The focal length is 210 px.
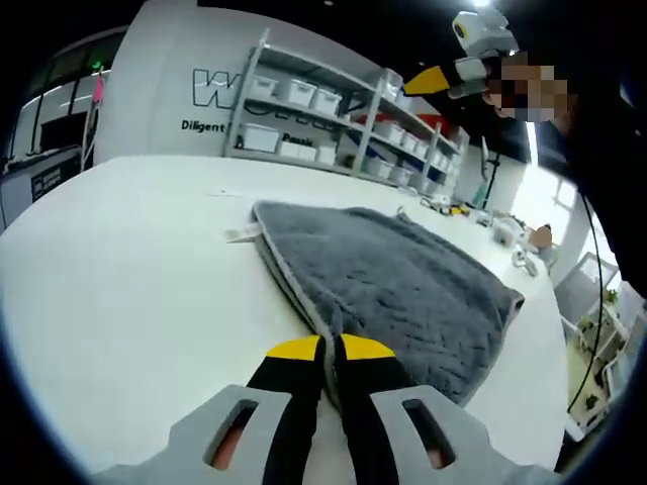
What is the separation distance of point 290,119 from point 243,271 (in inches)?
120.17

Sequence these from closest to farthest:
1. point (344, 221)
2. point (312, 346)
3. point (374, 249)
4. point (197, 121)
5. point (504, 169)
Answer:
point (312, 346) → point (374, 249) → point (344, 221) → point (197, 121) → point (504, 169)

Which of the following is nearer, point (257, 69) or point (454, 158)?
point (257, 69)

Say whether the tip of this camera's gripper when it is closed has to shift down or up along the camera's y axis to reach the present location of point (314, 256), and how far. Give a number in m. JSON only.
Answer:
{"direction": "up", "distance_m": 0.036}

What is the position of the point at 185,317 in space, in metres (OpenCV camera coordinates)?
(-0.095, 0.051, 0.114)

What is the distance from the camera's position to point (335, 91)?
260.5cm

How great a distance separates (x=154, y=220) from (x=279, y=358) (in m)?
0.246

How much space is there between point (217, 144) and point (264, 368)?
288.0 centimetres

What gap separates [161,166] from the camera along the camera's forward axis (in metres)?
0.478

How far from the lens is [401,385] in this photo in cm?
6.3

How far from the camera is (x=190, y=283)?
14.3cm

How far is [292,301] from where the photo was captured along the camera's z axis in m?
0.161

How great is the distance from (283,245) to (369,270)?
91 millimetres

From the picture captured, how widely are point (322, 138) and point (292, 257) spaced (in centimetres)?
330.5

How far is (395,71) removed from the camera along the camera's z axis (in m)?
2.713

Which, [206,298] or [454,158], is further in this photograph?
[454,158]

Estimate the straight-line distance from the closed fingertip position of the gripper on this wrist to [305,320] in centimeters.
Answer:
2.8

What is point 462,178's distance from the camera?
4.807 meters

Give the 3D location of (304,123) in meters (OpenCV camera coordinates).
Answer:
(-0.330, -1.735, 2.795)

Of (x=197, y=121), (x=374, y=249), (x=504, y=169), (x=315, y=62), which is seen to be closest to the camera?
(x=374, y=249)

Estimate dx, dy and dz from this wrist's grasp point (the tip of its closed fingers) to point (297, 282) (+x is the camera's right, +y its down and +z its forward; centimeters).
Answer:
(-2.0, -1.9, 3.8)

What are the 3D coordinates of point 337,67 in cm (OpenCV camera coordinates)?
(15.0, -266.5, 245.9)

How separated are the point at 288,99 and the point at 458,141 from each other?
421.9cm

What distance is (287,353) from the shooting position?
0.291ft

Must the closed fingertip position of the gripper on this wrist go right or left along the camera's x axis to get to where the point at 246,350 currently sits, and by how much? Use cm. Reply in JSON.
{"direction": "left", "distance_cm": 4.6}

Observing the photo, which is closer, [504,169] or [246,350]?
[246,350]

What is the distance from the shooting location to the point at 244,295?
15.4 centimetres
